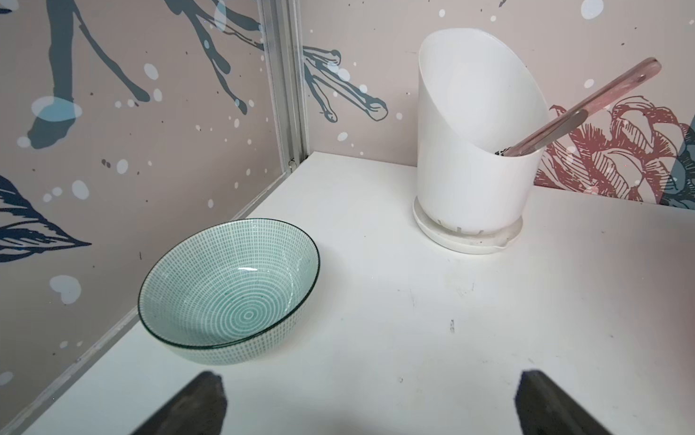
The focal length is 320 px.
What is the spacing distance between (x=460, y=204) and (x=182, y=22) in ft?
1.086

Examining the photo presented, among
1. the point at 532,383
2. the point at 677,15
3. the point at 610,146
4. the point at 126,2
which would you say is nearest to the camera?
the point at 532,383

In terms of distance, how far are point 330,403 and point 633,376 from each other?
20.9cm

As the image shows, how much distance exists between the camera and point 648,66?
0.640ft

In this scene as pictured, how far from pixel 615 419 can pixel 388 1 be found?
46.5 cm

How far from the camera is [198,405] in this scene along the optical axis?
3.46 inches

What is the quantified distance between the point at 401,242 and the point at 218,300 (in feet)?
0.573

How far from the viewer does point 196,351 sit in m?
0.181

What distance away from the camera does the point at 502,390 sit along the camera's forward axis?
0.683 ft

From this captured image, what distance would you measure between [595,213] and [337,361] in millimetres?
348

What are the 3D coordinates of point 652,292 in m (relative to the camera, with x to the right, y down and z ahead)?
(0.272, 0.062, 0.264)

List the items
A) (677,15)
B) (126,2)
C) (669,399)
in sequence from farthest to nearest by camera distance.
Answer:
(677,15)
(126,2)
(669,399)

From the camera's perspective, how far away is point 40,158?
253mm

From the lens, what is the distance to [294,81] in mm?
496

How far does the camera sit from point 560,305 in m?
0.259

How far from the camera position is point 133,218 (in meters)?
0.328

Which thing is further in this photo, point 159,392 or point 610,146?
point 610,146

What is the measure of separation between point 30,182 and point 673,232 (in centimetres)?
60.0

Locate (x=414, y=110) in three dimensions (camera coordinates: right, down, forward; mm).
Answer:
(103, -154, 473)

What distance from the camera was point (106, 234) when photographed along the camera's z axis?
1.007ft

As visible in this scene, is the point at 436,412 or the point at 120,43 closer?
the point at 436,412

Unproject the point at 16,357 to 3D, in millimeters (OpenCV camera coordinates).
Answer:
(-246, 97, 262)

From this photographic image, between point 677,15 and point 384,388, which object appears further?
point 677,15
